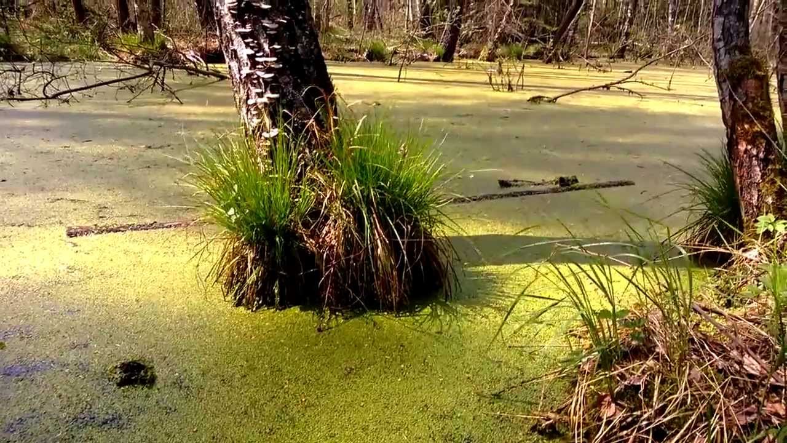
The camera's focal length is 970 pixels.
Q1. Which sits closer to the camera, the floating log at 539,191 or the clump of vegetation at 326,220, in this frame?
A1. the clump of vegetation

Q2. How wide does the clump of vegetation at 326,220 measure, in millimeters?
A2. approximately 762 mm

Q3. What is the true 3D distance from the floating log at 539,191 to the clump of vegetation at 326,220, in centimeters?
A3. approximately 138.8 cm

